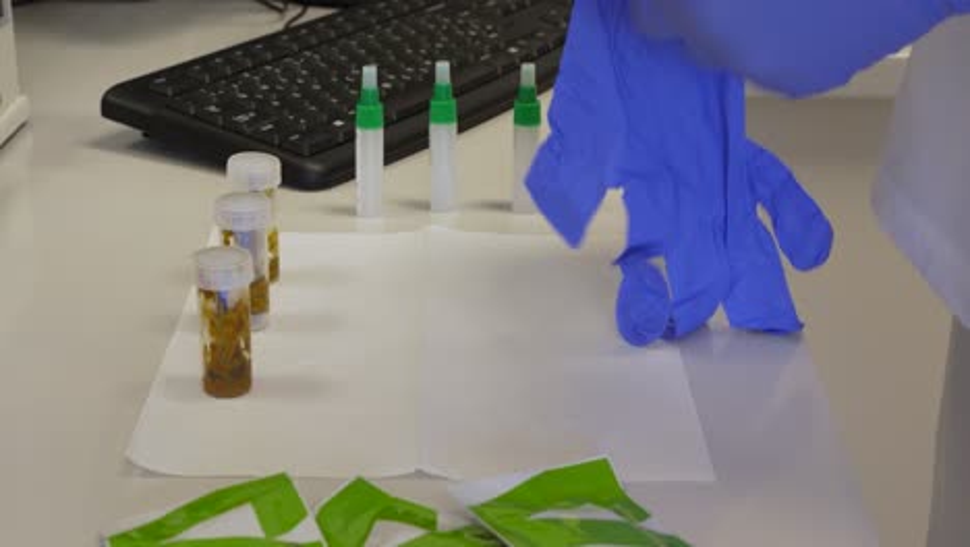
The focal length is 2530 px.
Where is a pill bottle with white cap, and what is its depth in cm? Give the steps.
Position in the image: (224, 320)
Endpoints: (220, 247), (229, 396)
Size in the image = sqrt((229 - 220)**2 + (396 - 247)**2) = 149 px
Physical size ~ 7.9 cm
Distance = focal length * physical size / size in the image = 2530 * 7.9 / 149 = 134.1 cm
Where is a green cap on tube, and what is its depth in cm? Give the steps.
Position in the image: (369, 100)
Endpoints: (369, 65), (369, 127)
Size in the image = 127 - 65 = 62 px
Physical size ~ 3.8 cm
Distance = focal length * physical size / size in the image = 2530 * 3.8 / 62 = 155.1 cm
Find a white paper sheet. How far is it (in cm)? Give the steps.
Position in the image: (432, 369)
Endpoints: (158, 378), (680, 361)
Size in the image = sqrt((680 - 158)**2 + (378 - 361)**2) = 522 px
Physical size ~ 28.4 cm
Distance = focal length * physical size / size in the image = 2530 * 28.4 / 522 = 137.6 cm
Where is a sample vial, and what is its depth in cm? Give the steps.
Position in the image: (369, 146)
Endpoints: (369, 65), (369, 216)
Size in the image = 216 - 65 = 151 px
Physical size ~ 9.4 cm
Distance = focal length * physical size / size in the image = 2530 * 9.4 / 151 = 157.5 cm
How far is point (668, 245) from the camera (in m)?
1.413
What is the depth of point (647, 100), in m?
1.400
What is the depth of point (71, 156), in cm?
165.8
